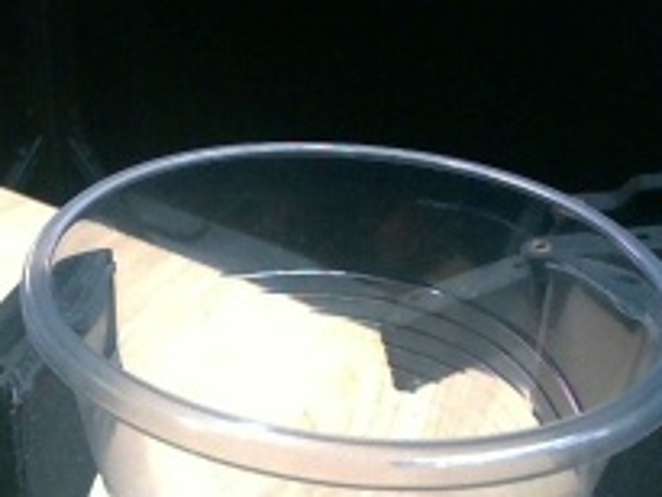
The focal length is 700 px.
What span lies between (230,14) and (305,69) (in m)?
0.157

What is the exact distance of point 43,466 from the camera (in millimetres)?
71

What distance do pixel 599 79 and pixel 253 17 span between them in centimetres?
50.8

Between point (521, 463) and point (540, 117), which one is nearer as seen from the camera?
point (521, 463)

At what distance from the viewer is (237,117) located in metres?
1.172

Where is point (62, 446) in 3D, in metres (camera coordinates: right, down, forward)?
(-0.030, 0.022, 0.075)

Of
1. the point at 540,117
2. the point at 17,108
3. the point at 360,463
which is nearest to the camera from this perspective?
the point at 360,463

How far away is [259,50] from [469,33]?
0.337 m

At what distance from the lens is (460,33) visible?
0.931 meters

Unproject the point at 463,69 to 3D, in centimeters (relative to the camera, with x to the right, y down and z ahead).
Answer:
(16.9, -23.2, 94.5)

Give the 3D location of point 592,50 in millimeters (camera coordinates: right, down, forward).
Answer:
(302, -231, 861)

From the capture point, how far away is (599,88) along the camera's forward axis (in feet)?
2.857

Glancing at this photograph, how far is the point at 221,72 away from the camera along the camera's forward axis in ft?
3.776

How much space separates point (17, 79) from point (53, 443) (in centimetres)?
150.5

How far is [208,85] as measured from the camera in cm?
117.8

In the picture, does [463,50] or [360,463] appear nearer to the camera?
[360,463]

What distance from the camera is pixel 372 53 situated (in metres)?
1.002

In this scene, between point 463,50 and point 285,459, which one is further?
point 463,50

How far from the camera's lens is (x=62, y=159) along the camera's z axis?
55.17 inches

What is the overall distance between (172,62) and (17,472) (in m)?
1.205

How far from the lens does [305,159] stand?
0.110m

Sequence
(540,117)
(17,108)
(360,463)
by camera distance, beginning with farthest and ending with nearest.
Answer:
(17,108)
(540,117)
(360,463)

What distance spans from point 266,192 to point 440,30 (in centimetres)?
89.2
